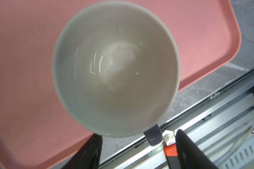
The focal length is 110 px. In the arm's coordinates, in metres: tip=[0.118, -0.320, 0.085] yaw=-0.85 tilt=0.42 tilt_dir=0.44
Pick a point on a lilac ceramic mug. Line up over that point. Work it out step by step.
Lilac ceramic mug: at (116, 67)
Spot straight below the gripper: (132, 107)
Error right in the picture ≈ -0.023 m
Error up in the picture ≈ 0.057 m
Picture right, in the arm's axes = (cos(yaw), sin(yaw)) = (cos(-0.85), sin(-0.85)) = (0.660, -0.751)
Picture up, in the arm's axes = (-sin(yaw), cos(yaw)) = (0.751, 0.660)
Move = error right × picture right + error up × picture up = -0.023 × (0.660, -0.751) + 0.057 × (0.751, 0.660) = (0.028, 0.055) m
Target = tip + move = (0.118, -0.320) + (0.028, 0.055) = (0.146, -0.265) m
Length of the move = √(0.028² + 0.055²) = 0.062 m
Lined up before the move (within 0.02 m)? 0.062 ≥ 0.02, so no
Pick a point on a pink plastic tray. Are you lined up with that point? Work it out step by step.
Pink plastic tray: at (32, 64)
Spot straight below the gripper: (132, 107)
Error right in the picture ≈ -0.134 m
Error up in the picture ≈ 0.062 m
Picture right, in the arm's axes = (cos(yaw), sin(yaw)) = (cos(-0.85), sin(-0.85)) = (0.660, -0.751)
Picture up, in the arm's axes = (-sin(yaw), cos(yaw)) = (0.751, 0.660)
Move = error right × picture right + error up × picture up = -0.134 × (0.660, -0.751) + 0.062 × (0.751, 0.660) = (-0.042, 0.142) m
Target = tip + move = (0.118, -0.320) + (-0.042, 0.142) = (0.076, -0.178) m
Length of the move = √((-0.042)² + 0.142²) = 0.148 m
Lined up (within 0.02 m)? 0.148 ≥ 0.02, so no
